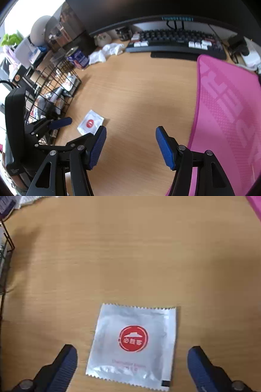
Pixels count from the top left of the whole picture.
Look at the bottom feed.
Question: the white foil sachet @ <132, 346> how wide
Use meters.
Answer: 0.063 m.

Question: Report the depth value at the white foil sachet @ <132, 346>. Use meters.
Answer: 0.138 m.

